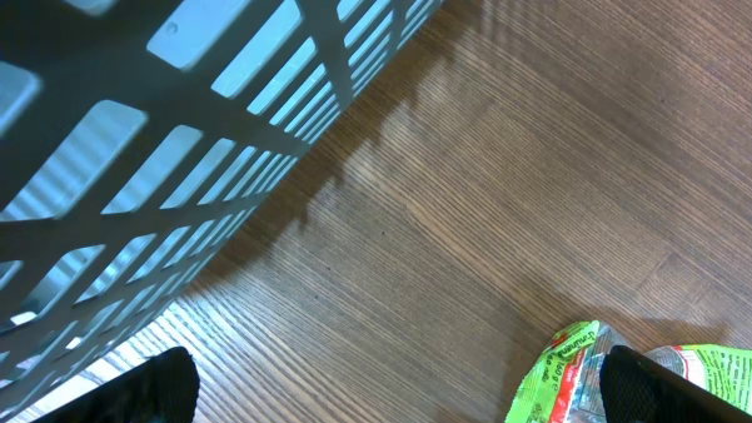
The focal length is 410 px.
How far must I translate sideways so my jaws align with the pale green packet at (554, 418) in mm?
Right by 98 mm
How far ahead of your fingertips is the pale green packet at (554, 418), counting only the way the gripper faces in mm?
Roughly 105 mm
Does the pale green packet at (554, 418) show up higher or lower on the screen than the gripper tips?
Lower
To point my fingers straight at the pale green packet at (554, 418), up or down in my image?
Down
